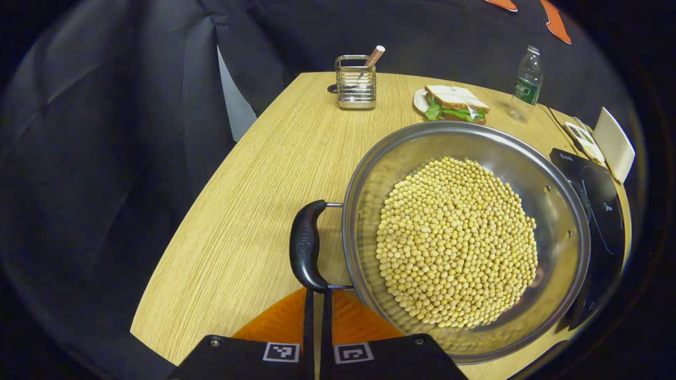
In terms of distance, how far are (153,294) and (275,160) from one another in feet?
0.891

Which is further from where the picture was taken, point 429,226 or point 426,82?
point 426,82

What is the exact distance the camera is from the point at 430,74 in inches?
23.57

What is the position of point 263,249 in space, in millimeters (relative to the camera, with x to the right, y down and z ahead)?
(-76, 71, 212)

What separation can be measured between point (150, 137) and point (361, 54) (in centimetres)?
72.2

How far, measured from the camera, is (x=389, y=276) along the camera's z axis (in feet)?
0.584

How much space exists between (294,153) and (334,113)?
0.138m

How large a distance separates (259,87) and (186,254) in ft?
2.343

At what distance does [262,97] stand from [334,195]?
661mm

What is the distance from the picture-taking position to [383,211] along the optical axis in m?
0.220

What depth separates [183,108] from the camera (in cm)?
49.8

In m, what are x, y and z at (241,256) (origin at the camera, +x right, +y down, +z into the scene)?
(-0.099, 0.080, 0.205)

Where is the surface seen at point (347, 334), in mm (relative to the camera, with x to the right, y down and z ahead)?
(8, 79, 85)

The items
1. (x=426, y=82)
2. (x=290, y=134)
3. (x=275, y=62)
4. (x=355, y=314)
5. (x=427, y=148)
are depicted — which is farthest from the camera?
(x=275, y=62)

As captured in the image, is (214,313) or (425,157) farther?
(425,157)

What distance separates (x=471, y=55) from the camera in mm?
483

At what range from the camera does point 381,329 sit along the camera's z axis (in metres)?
0.089

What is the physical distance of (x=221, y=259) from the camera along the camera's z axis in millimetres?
200

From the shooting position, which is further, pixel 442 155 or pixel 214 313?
pixel 442 155

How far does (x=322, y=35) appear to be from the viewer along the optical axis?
0.558 m

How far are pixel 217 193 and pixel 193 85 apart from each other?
51.2 cm

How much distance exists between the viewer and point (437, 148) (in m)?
0.243

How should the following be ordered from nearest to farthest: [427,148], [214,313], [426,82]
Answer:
1. [214,313]
2. [427,148]
3. [426,82]
